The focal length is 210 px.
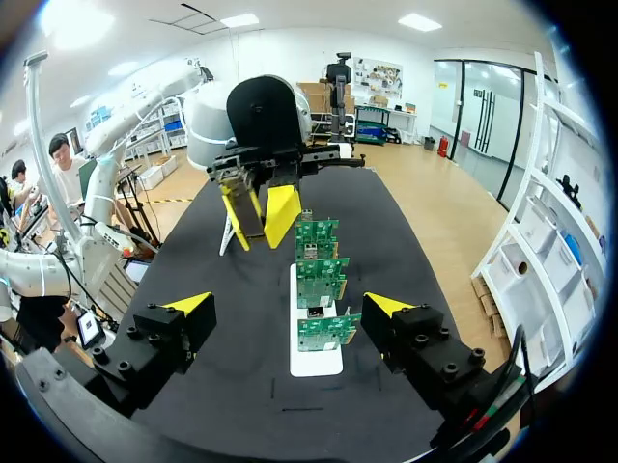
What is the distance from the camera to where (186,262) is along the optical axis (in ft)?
1.407

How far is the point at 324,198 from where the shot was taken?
0.620m

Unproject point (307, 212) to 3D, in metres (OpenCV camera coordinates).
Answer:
(0.015, -0.019, 0.296)

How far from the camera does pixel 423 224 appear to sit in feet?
5.338

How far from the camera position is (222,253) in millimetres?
449

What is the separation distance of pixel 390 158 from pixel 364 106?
131.0 cm

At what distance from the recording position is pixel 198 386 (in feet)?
0.706

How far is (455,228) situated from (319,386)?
79.91 inches

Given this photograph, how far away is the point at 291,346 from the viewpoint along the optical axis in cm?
28.1

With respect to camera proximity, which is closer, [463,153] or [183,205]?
[183,205]

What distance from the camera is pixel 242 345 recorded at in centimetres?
28.3

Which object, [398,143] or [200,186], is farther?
[398,143]

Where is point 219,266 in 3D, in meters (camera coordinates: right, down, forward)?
(-0.170, 0.091, 0.421)

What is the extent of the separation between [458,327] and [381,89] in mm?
4187

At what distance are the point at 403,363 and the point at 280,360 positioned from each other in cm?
26.8

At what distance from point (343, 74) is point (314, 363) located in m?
2.600

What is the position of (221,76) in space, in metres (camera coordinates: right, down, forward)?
(-1.516, -3.000, 3.095)

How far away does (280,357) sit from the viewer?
0.878 feet

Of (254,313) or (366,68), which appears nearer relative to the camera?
(254,313)

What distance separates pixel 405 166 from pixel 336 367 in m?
3.066

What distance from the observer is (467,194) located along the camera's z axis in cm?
206.0

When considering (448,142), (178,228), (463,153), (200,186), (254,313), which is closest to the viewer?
(254,313)

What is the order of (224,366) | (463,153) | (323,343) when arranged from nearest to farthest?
(323,343)
(224,366)
(463,153)
